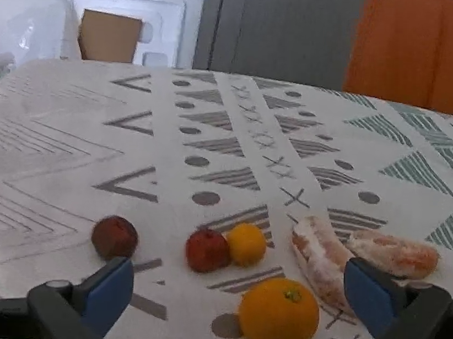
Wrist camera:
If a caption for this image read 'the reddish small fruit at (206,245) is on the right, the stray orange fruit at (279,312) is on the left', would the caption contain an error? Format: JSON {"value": "yes"}
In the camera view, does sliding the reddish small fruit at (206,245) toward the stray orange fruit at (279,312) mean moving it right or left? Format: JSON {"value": "right"}
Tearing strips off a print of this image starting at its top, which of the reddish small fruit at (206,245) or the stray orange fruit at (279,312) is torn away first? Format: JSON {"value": "the reddish small fruit"}
